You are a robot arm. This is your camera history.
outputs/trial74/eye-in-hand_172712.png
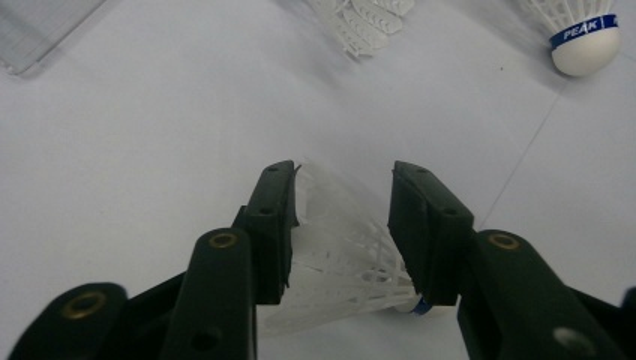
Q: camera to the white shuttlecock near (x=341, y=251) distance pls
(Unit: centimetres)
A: 14.1 centimeters.
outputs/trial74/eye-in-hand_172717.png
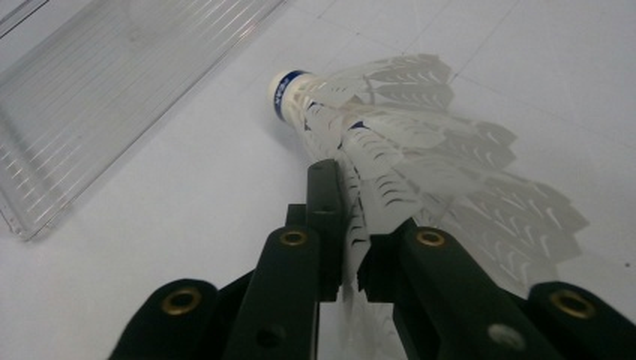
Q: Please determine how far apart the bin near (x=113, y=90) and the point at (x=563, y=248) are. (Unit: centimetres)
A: 24.5 centimeters.
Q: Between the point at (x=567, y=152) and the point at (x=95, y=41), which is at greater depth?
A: The point at (x=95, y=41).
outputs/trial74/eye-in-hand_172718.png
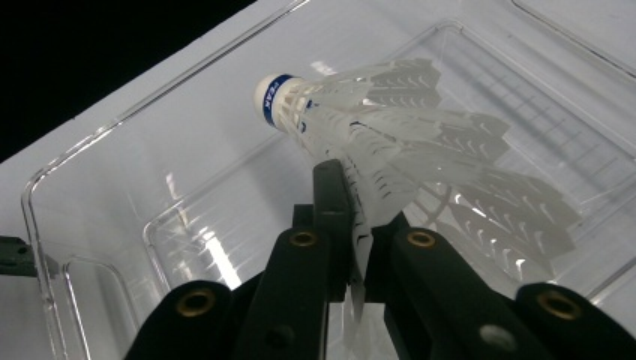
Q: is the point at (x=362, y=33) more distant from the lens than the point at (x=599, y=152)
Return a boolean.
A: True
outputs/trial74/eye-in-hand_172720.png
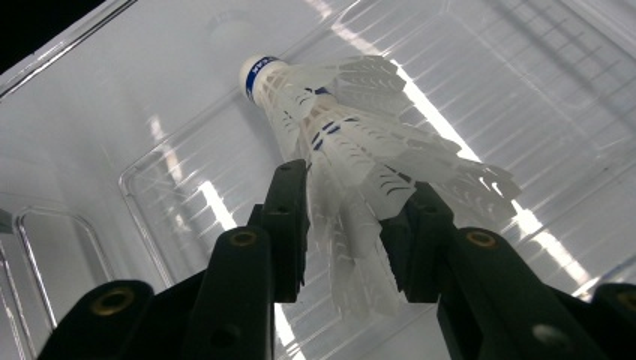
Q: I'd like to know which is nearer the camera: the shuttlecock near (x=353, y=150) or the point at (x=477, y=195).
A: The shuttlecock near (x=353, y=150).
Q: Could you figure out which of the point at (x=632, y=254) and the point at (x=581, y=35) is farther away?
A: The point at (x=581, y=35).
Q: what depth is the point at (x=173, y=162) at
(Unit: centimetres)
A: 18.7 centimeters.
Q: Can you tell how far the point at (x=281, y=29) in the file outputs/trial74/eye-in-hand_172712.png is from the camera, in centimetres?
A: 18.4 centimeters.
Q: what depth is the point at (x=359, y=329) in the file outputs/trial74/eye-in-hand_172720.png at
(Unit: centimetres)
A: 14.8 centimeters.
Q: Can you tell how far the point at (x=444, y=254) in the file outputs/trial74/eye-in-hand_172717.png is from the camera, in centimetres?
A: 6.6 centimeters.
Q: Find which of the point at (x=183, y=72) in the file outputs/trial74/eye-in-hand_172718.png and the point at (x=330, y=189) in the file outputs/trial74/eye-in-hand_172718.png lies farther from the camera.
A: The point at (x=183, y=72) in the file outputs/trial74/eye-in-hand_172718.png.
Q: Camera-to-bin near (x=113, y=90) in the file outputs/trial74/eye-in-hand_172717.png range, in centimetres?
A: 20.6 centimeters.
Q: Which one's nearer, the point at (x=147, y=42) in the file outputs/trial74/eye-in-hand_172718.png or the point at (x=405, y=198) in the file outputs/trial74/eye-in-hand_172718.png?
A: The point at (x=405, y=198) in the file outputs/trial74/eye-in-hand_172718.png.
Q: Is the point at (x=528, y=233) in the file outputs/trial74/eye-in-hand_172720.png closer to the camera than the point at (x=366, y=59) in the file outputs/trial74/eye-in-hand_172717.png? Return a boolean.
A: True
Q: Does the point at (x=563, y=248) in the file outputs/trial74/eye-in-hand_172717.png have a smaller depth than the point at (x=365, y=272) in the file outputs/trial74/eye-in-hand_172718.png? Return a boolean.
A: False
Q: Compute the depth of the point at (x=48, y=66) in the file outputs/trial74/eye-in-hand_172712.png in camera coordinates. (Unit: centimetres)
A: 18.1 centimeters.
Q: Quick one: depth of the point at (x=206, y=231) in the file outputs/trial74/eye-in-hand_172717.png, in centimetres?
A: 15.0 centimeters.
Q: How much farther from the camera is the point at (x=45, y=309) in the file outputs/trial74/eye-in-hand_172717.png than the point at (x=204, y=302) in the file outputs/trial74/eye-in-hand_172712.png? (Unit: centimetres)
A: 9.7 centimeters.
